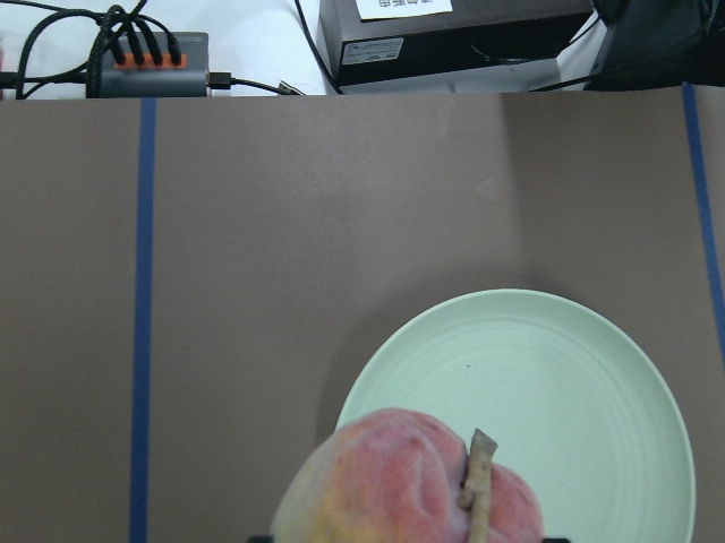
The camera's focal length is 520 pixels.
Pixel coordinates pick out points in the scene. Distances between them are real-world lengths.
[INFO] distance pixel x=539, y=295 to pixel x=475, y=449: 7.7 inches
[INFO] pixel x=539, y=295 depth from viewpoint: 13.4 inches
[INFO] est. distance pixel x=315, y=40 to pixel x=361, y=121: 6.2 inches
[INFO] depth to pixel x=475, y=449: 6.5 inches
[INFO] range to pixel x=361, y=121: 14.7 inches
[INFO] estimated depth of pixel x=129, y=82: 16.5 inches
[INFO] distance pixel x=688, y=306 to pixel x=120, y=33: 18.6 inches
